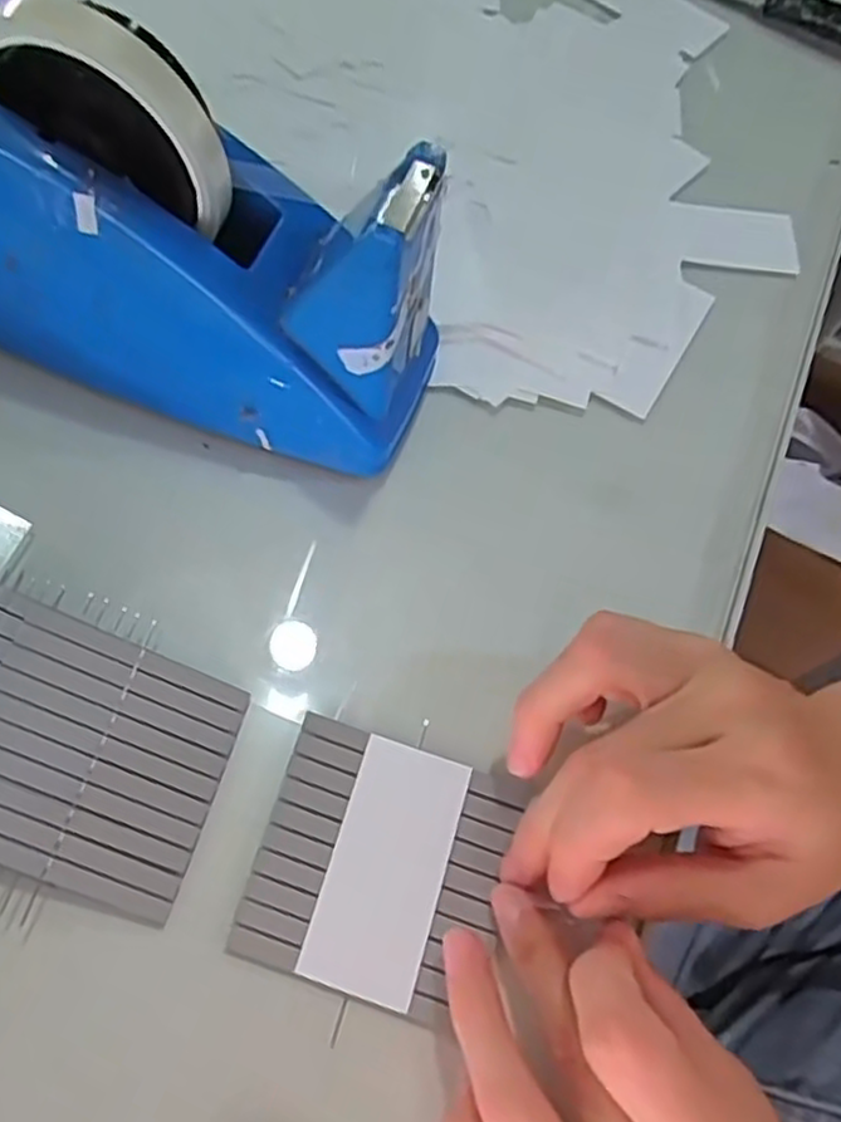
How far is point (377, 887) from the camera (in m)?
0.265
